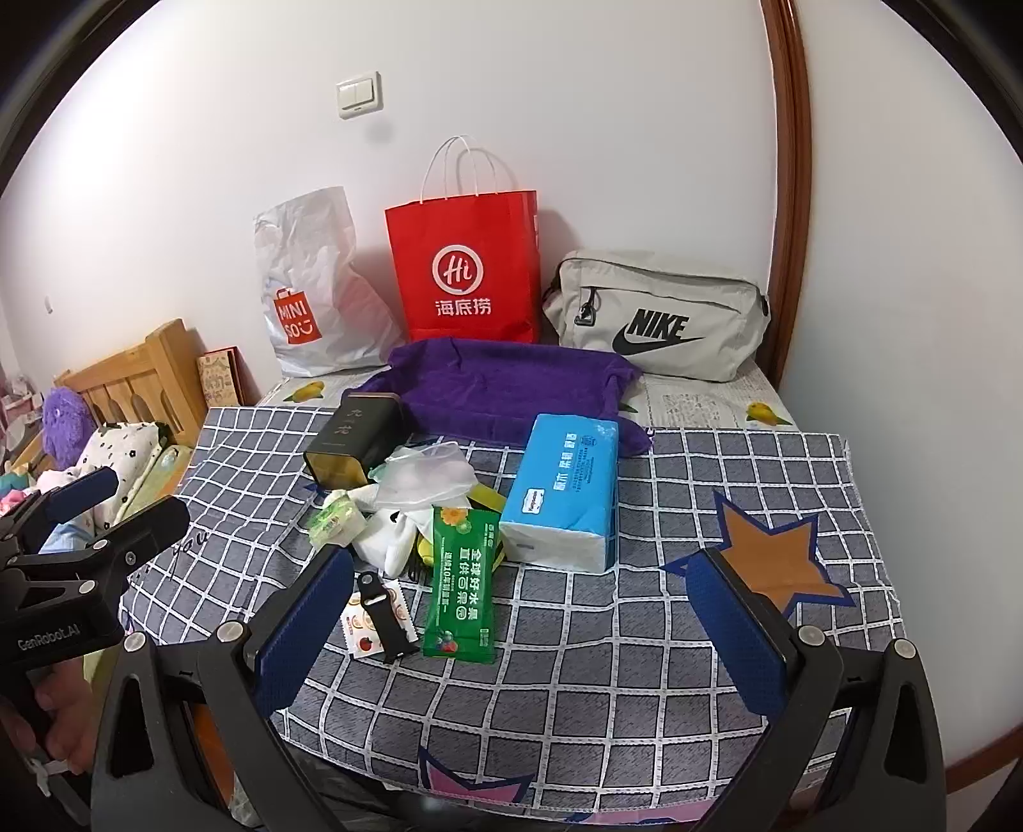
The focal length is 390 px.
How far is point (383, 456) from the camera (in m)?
0.437
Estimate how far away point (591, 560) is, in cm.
31.7
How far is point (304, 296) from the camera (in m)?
0.538
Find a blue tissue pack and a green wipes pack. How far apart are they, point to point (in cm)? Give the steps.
Blue tissue pack: pixel (559, 509), depth ≈ 31.6 cm
Green wipes pack: pixel (460, 625), depth ≈ 28.1 cm
Gap across the image ≈ 11.9 cm
Depth gap = 31.6 - 28.1 = 3.5 cm
Straight-line distance = √(gap across the image² + depth gap²) = √(11.9² + 3.5²) = 12.4 cm
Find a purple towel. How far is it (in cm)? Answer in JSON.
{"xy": [484, 391], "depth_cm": 57.1}
